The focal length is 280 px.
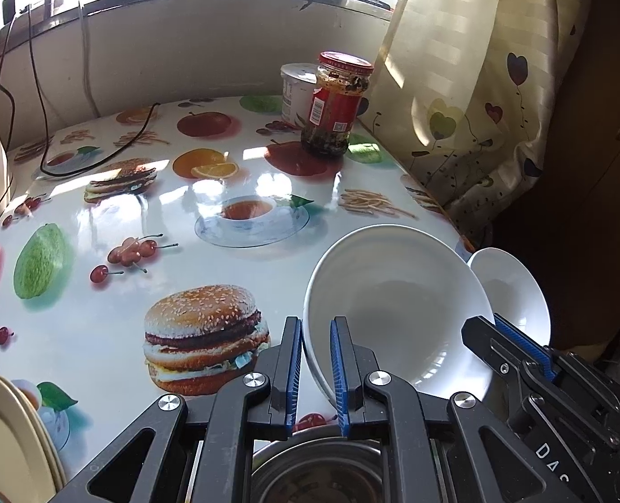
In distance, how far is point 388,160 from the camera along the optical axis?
15.03 inches

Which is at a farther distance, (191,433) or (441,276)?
(441,276)

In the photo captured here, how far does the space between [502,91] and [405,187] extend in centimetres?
35.9

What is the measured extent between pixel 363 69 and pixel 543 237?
763mm

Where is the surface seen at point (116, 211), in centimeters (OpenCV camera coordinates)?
(-19.6, -4.1, 22.8)

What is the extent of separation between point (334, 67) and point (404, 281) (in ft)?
0.800

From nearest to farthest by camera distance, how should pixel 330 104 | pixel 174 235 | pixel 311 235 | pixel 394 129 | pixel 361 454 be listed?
pixel 361 454, pixel 174 235, pixel 311 235, pixel 330 104, pixel 394 129

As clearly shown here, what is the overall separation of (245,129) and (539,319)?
0.425 m

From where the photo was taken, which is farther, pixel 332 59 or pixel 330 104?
pixel 330 104

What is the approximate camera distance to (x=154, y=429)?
0.053 metres

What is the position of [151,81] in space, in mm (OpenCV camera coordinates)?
(-278, -299, 360)

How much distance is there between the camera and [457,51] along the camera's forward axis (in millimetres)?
315

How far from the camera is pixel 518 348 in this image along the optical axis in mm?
101

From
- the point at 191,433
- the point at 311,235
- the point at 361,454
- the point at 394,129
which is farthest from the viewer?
the point at 394,129

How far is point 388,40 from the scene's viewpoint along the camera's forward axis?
1.220 feet

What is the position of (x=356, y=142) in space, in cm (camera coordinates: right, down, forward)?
(7.1, -16.6, 39.5)

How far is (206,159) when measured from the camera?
303 mm

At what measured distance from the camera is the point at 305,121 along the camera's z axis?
36.6 cm

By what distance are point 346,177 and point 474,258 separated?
0.611 feet

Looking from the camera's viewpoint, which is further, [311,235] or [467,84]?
[467,84]

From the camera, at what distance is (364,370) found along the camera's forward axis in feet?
0.269

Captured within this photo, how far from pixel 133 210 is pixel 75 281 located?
93 millimetres

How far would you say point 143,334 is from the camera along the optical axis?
169mm
